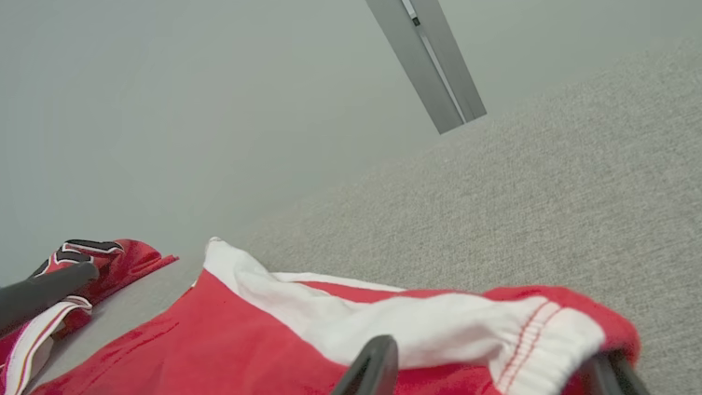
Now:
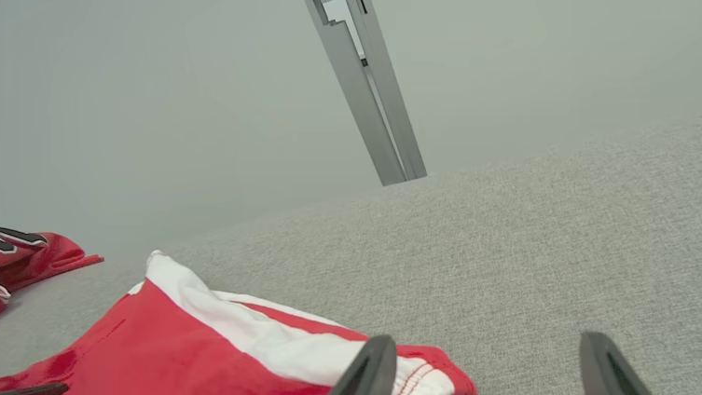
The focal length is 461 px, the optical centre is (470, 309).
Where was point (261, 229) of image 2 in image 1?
[319, 200]
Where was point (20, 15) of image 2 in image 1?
[62, 25]
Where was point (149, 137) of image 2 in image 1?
[205, 129]
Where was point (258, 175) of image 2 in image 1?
[316, 151]
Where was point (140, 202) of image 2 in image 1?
[209, 198]
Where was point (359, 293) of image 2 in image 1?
[435, 253]
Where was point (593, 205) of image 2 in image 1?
out of view
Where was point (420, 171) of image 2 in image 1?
[483, 117]
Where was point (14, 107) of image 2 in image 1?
[78, 122]
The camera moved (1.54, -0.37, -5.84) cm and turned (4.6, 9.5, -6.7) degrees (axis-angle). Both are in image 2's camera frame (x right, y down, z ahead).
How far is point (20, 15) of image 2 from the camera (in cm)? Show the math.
Match in image 1: (62, 25)
Lens distortion: too large to triangulate
Depth ≈ 55.8 cm
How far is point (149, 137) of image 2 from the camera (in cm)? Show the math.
Match in image 1: (205, 129)
Lens distortion: too large to triangulate
Depth ≈ 66.7 cm
